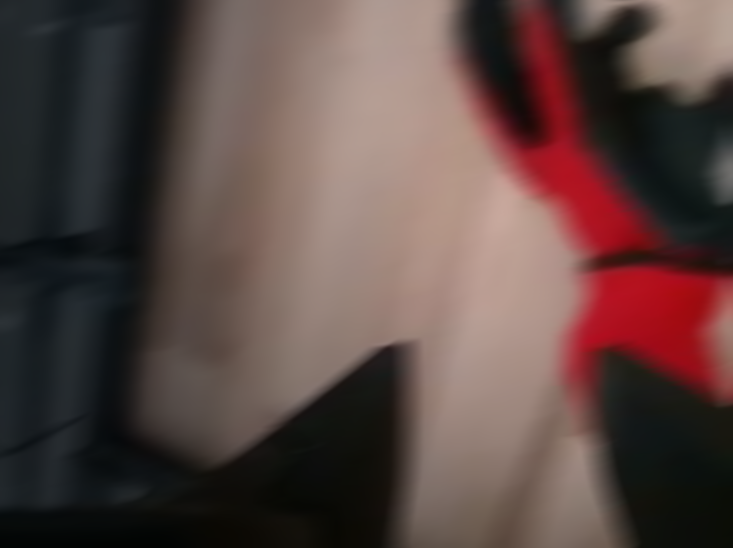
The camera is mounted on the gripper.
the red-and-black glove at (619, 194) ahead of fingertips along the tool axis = 0.125 m
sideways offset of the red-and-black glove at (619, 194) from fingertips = right 0.048 m
